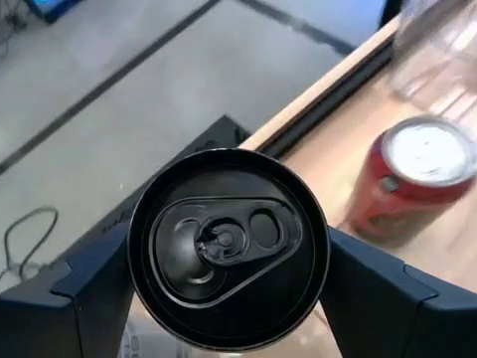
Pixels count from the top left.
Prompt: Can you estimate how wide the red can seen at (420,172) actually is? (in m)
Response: 0.066 m

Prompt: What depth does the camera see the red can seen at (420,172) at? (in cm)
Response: 20.4 cm

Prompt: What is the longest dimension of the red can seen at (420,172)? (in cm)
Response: 11.9 cm

